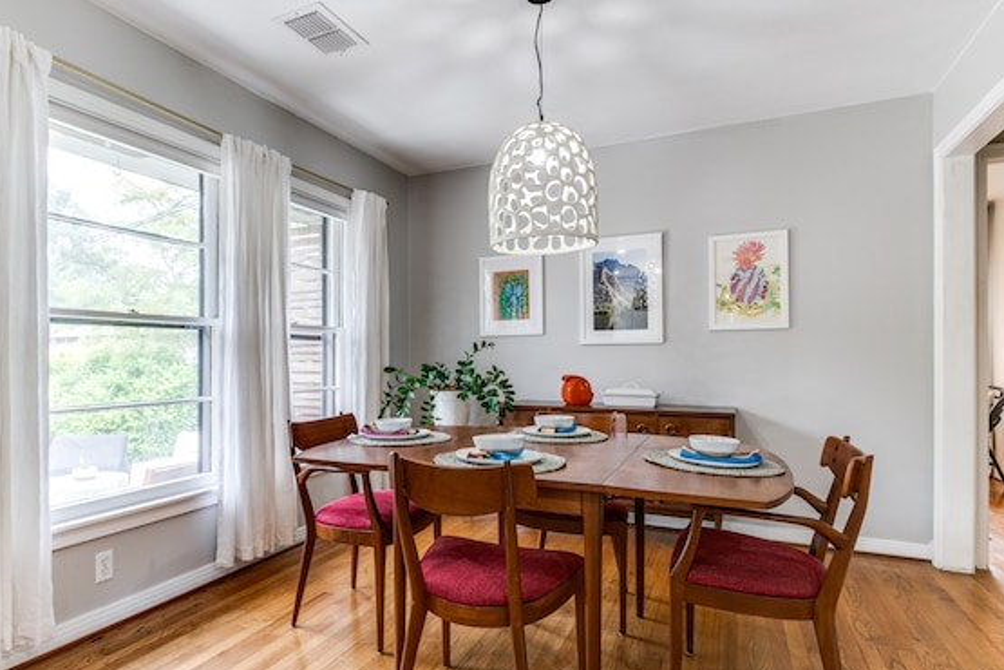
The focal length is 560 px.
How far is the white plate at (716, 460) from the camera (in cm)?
174.5
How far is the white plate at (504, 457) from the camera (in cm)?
183.3
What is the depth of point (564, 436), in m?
2.340
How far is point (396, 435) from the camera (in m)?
2.316
